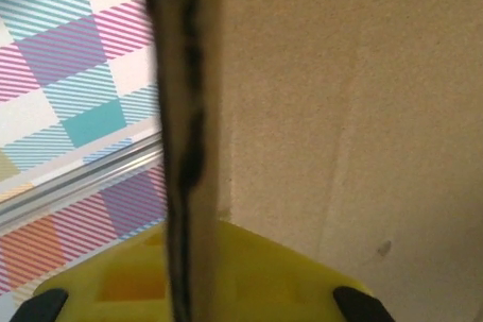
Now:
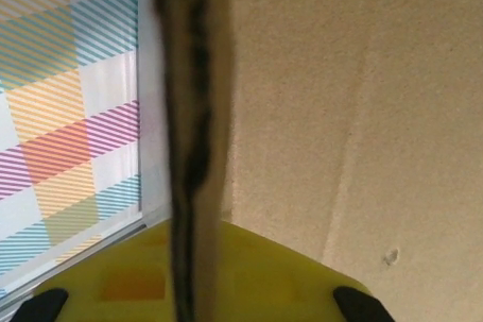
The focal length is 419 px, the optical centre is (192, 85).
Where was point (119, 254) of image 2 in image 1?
on the gripper
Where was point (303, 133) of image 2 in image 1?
moved
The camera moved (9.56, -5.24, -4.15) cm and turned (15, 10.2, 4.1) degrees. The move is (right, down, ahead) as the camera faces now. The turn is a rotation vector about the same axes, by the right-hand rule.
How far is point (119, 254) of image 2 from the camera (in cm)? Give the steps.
Same point in image 1: it moves with the camera, so can't triangulate
Depth ≈ 7.4 cm
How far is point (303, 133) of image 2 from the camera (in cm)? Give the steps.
Same point in image 1: it moved, so can't triangulate
Depth ≈ 10.6 cm
